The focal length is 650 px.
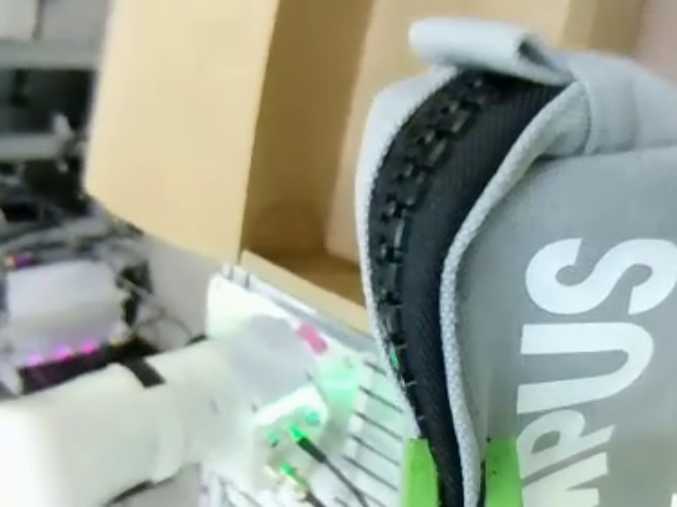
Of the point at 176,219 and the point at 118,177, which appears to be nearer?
the point at 176,219

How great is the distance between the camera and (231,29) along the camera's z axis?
404 millimetres

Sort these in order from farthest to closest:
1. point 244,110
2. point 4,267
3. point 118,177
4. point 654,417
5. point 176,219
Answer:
1. point 4,267
2. point 118,177
3. point 176,219
4. point 244,110
5. point 654,417

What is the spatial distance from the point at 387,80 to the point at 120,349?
2.012 meters

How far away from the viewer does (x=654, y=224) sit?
0.436 ft

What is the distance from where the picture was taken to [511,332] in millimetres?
133

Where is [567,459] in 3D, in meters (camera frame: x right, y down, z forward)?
(0.057, 0.052, 0.153)

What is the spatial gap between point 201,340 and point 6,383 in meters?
1.859

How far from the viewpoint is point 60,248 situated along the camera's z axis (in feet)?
6.898

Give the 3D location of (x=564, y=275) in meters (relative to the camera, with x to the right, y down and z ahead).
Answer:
(0.047, 0.004, 0.131)

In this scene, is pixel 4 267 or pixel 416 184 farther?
pixel 4 267

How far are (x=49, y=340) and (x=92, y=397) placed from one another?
167.7 cm

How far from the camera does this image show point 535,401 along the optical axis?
14.3 cm

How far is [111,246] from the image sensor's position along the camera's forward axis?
7.337 ft

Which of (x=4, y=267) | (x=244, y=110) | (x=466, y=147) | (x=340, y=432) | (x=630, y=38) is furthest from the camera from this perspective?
(x=4, y=267)

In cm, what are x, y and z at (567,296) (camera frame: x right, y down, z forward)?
(4.9, 0.9, 13.4)

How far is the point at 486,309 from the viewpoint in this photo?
12.8 cm

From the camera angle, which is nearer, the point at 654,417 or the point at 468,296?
the point at 468,296

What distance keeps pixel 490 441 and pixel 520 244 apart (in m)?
0.044

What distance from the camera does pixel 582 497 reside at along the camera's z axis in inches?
6.33

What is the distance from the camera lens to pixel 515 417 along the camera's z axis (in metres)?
0.142

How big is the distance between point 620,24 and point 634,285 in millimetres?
215

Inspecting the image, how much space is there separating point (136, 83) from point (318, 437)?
41.2 centimetres
